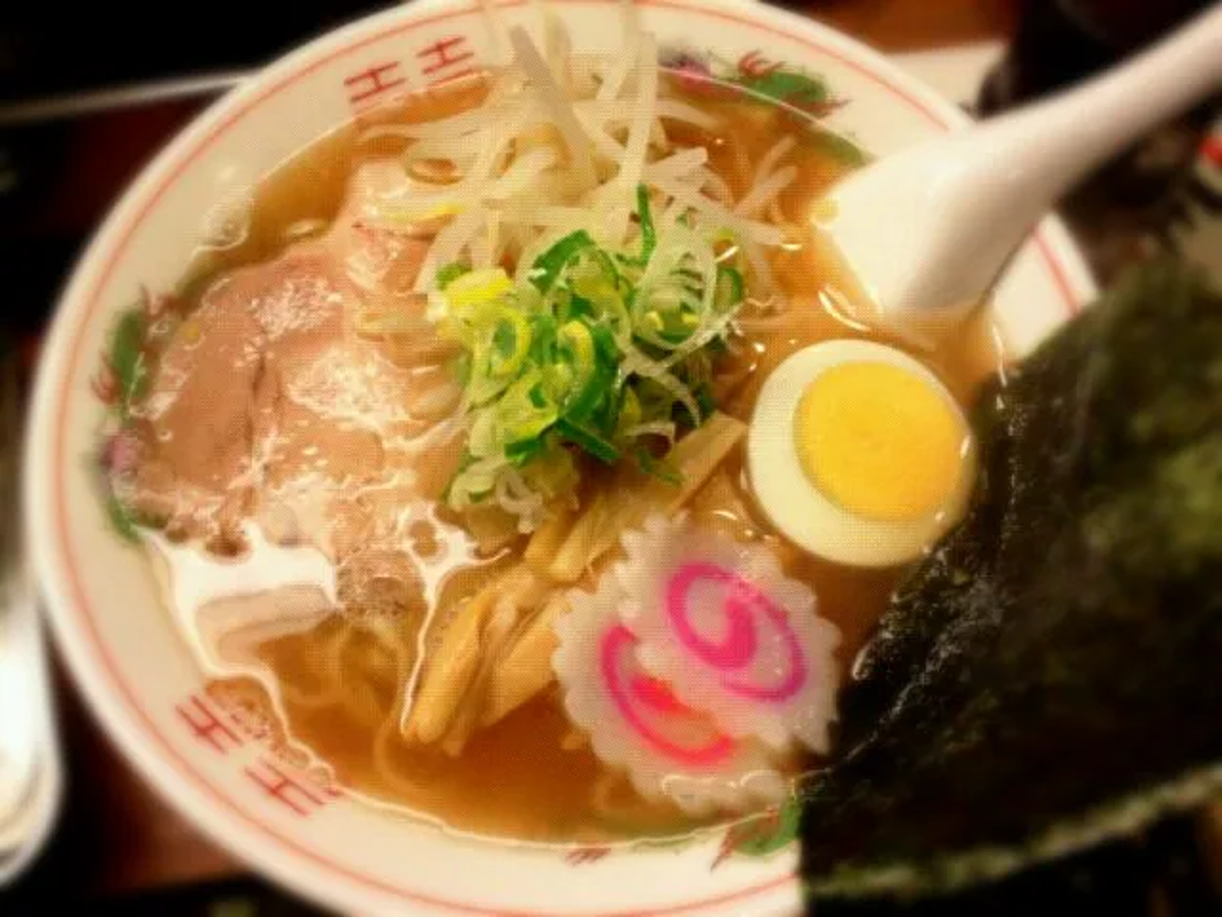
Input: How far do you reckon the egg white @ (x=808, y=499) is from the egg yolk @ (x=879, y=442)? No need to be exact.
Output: 18 millimeters
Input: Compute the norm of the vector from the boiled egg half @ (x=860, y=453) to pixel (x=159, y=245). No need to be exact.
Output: 142 millimeters
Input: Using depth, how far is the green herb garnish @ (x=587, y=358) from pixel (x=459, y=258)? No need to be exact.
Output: 38 millimeters
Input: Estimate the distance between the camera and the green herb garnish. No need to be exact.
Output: 291 millimeters
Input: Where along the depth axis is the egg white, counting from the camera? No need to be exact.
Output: 311 millimeters
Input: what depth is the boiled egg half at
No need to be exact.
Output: 312 millimeters
